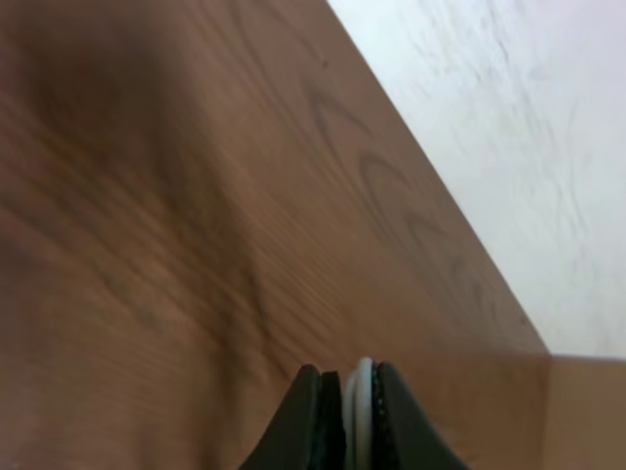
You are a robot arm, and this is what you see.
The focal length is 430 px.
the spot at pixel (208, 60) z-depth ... 31.6 centimetres
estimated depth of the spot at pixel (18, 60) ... 23.1 centimetres
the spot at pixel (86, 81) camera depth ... 25.4 centimetres
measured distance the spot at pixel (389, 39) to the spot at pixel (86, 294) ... 37.7 centimetres
